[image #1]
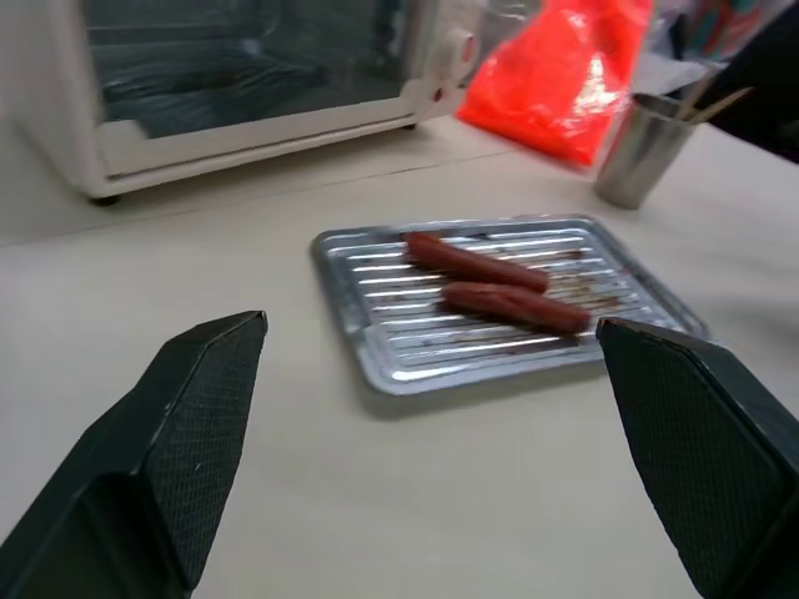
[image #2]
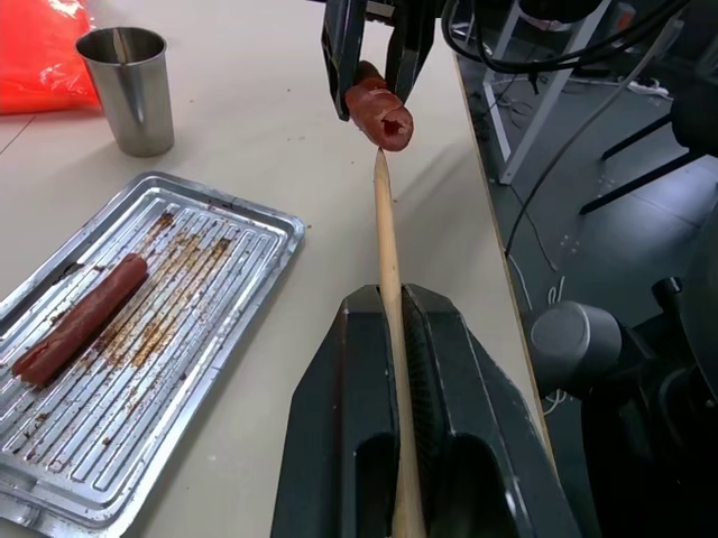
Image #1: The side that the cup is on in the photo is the right.
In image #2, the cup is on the left.
